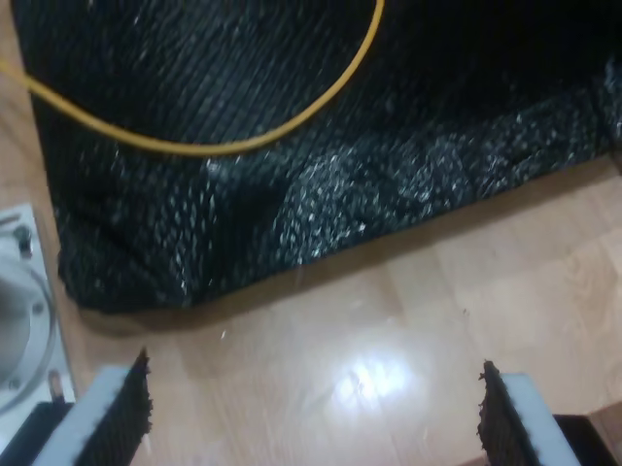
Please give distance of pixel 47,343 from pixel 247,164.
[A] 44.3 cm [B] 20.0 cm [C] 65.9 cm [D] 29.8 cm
[B]
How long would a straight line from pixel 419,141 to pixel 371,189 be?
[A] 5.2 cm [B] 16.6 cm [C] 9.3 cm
[A]
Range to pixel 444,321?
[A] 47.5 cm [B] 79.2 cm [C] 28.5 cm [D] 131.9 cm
[A]
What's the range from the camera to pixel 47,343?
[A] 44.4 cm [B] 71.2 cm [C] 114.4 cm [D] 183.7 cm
[A]
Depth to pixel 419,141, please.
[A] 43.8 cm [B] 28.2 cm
[A]
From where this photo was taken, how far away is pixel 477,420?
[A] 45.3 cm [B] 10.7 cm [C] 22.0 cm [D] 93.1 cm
[A]
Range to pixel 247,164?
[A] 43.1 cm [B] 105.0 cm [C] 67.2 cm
[A]
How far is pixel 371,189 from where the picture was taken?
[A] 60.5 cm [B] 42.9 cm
[B]
